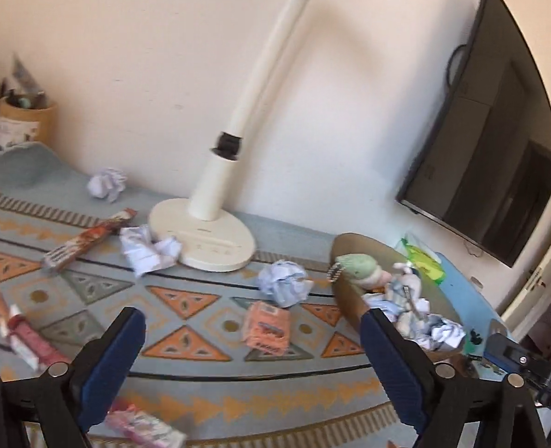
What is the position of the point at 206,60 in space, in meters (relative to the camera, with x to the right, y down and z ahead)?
(-0.096, -0.241, 0.362)

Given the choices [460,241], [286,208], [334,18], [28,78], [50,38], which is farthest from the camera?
[460,241]

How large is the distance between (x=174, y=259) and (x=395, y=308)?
26.7 centimetres

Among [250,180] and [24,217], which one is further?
[250,180]

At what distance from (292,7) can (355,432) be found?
1.621 ft

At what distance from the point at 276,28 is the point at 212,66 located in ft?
0.38

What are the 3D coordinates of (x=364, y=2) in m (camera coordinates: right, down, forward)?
(0.164, -0.381, 0.365)

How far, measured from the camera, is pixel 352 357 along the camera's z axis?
32.3 cm

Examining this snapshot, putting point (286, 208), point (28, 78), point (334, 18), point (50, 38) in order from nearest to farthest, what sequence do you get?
1. point (28, 78)
2. point (50, 38)
3. point (334, 18)
4. point (286, 208)

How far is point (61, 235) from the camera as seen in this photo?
0.867 ft

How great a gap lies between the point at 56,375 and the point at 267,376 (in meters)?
0.23

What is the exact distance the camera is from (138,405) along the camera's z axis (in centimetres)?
16.5

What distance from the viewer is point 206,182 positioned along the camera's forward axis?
1.268ft

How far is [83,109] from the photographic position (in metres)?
0.33

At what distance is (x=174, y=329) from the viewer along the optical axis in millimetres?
247

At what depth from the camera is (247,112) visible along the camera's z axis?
1.171 feet

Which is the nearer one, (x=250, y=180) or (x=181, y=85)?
(x=181, y=85)

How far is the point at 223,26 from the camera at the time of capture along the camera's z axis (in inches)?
13.39

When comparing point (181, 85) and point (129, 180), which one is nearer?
point (181, 85)

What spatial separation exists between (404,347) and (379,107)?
50.8 cm

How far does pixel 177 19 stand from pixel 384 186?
51.0cm

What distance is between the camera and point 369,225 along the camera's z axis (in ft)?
2.10

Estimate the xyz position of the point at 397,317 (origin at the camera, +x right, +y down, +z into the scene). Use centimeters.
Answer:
(14.8, 11.0, 30.6)
